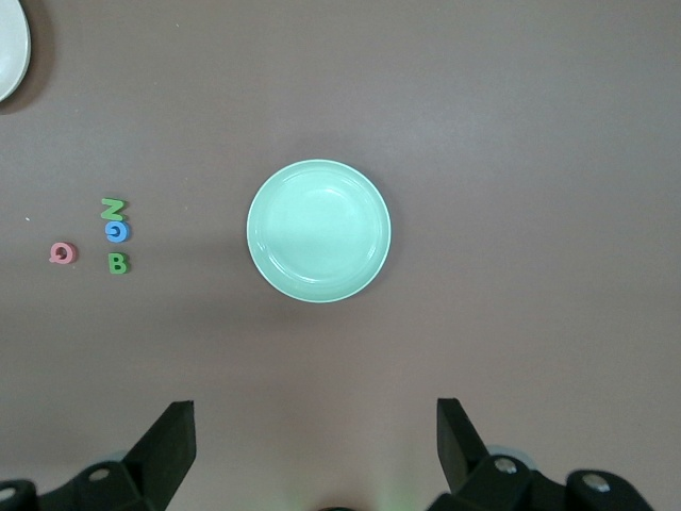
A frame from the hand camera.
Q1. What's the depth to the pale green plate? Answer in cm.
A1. Roughly 58.6 cm.

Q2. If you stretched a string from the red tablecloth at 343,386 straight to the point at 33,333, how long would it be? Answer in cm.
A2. I can't answer that: there isn't a red tablecloth in the photo.

